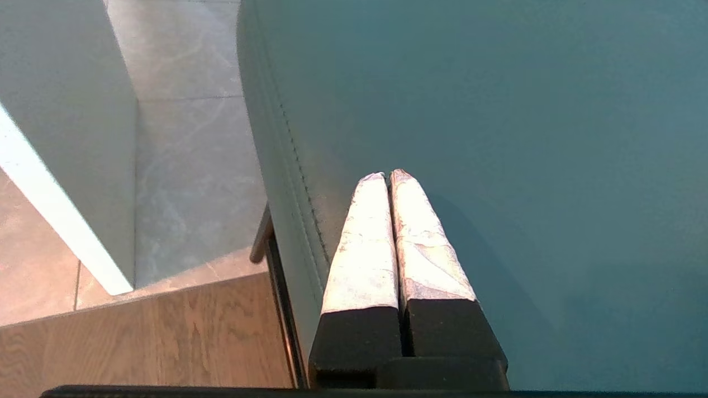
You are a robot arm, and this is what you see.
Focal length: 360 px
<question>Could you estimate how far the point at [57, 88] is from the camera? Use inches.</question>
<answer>20.5 in</answer>
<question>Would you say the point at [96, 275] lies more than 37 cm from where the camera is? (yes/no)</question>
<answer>Yes</answer>
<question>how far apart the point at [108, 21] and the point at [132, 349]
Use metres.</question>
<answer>0.774 m</answer>
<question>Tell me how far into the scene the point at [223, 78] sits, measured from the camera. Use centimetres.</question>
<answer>120.4 cm</answer>
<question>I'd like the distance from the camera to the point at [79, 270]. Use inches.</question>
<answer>28.9 in</answer>
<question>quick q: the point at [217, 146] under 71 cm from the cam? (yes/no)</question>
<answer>No</answer>
